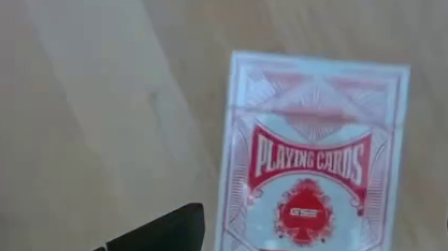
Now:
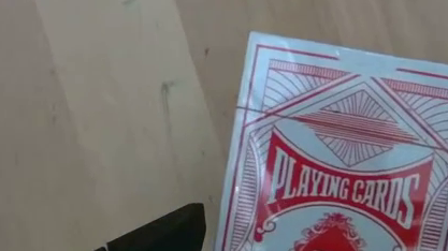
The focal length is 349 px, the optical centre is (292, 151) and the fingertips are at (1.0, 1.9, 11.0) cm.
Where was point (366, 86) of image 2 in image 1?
[319, 84]
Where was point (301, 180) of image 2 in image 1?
[278, 157]
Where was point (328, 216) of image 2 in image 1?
[300, 181]
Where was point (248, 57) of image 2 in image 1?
[232, 70]
